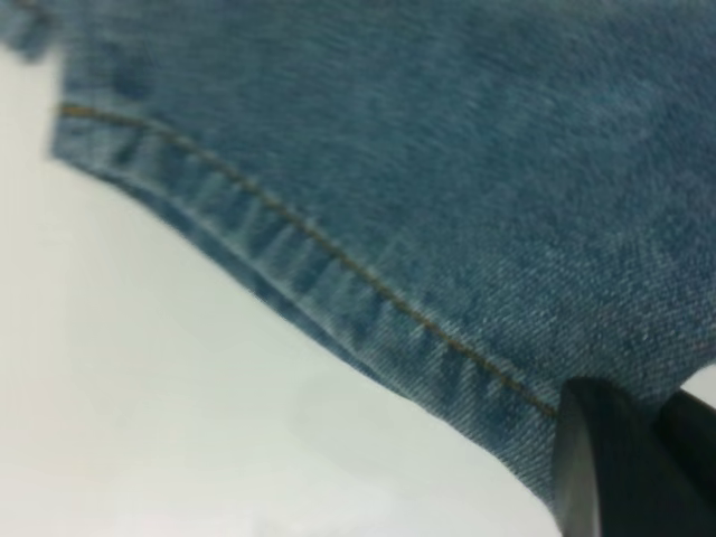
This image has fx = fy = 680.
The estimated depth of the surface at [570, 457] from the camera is 0.112 m.
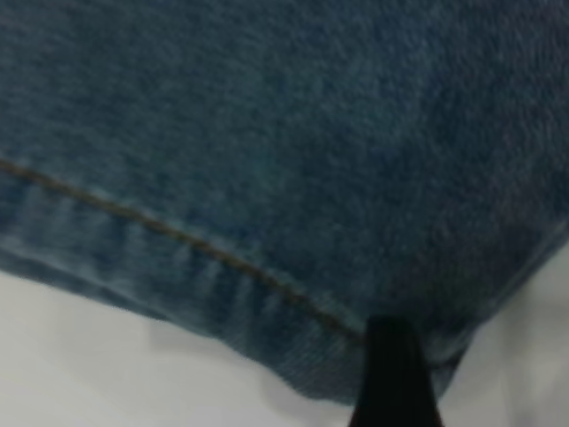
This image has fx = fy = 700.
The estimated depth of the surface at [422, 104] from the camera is 0.131 m.
